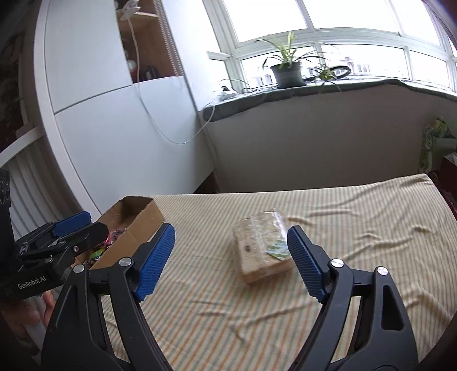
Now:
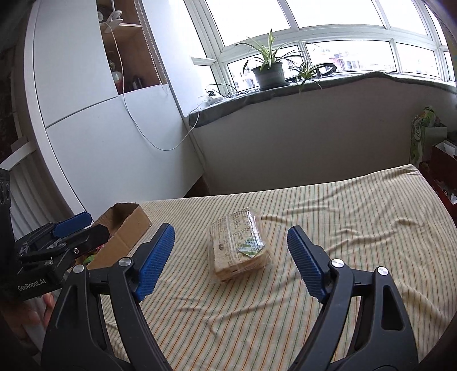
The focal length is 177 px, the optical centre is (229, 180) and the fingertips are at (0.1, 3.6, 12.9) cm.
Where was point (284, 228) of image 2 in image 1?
[309, 230]
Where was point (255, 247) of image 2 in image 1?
[285, 249]
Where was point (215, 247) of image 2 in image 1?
[242, 248]
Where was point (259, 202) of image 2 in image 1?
[281, 202]
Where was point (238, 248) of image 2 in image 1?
[267, 250]
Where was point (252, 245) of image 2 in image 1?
[281, 247]
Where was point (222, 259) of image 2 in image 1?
[249, 261]
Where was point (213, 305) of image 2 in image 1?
[239, 309]
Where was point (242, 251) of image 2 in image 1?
[271, 254]
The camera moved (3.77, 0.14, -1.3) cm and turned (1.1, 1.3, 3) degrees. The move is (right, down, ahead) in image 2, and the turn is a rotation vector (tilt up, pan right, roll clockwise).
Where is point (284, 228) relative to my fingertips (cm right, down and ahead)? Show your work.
In image 1: (309, 230)
Lens distortion: too large to triangulate
Depth by eye ~ 27.2 cm
Right of the camera ~ 9.1 cm
Down from the camera ~ 7.9 cm
From the fingertips = (right, down, depth) - fingertips = (9.1, 7.9, 27.2) - (0.1, 3.6, 12.9) = (9.0, 4.3, 14.3) cm
Would the fingertips close on that exact spot? no
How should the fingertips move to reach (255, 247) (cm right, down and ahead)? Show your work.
In image 1: (285, 249)
Lens distortion: too large to triangulate
Depth by eye ~ 22.1 cm
Right of the camera ~ 3.5 cm
Down from the camera ~ 8.9 cm
From the fingertips = (right, down, depth) - fingertips = (3.5, 8.9, 22.1) - (0.1, 3.6, 12.9) = (3.4, 5.3, 9.2) cm
Would the fingertips close on that exact spot? no
